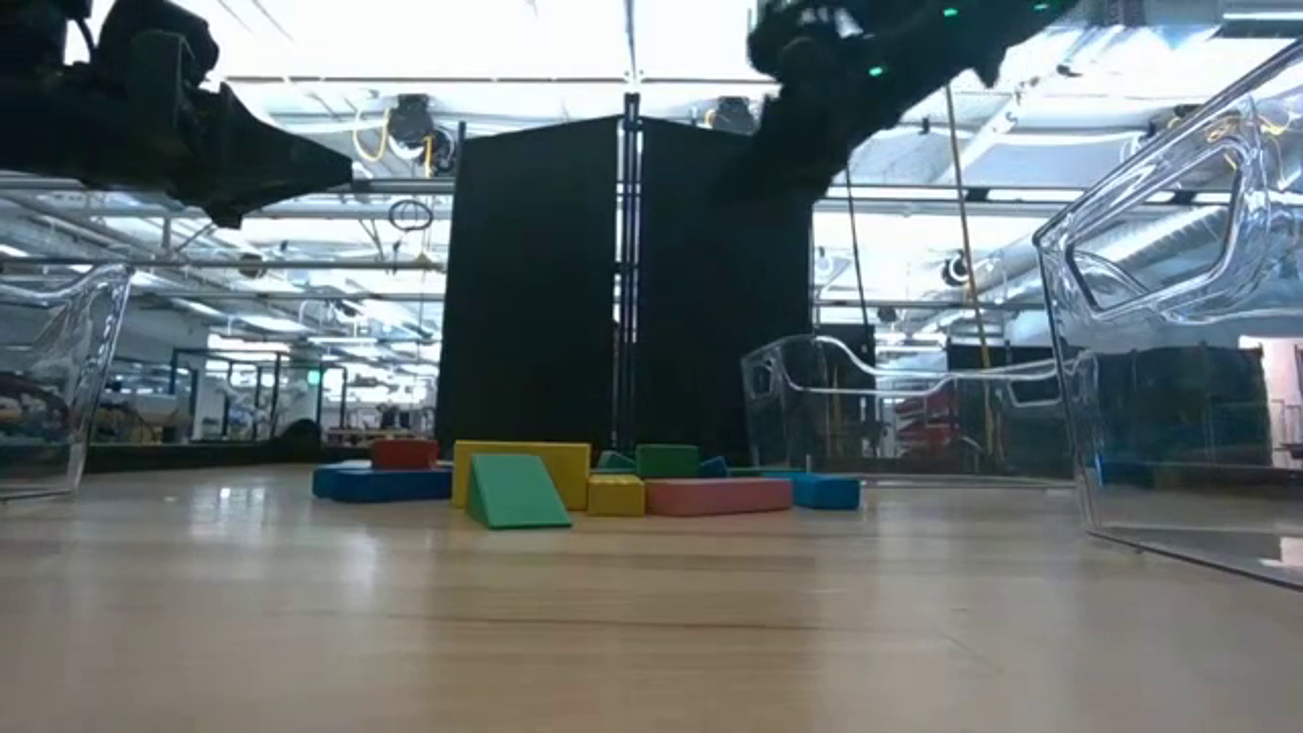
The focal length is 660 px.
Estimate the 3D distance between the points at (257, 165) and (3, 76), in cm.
12.6
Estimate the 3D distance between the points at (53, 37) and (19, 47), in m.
0.018
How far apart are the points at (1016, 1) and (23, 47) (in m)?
0.592
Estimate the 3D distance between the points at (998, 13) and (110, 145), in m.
0.550
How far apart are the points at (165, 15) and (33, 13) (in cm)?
6.4
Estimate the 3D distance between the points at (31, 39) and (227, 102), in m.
0.113
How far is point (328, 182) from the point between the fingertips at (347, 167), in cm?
1.6
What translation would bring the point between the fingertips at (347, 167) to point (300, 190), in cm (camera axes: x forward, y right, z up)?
-0.2, -3.0, -1.5
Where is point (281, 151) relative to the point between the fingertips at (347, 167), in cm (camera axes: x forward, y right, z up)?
-3.3, -2.5, 0.0
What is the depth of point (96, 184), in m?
0.401
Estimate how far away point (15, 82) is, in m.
0.360
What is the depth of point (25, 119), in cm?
36.0
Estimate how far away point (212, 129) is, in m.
0.378
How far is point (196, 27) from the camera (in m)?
0.405
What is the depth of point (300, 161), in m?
0.417
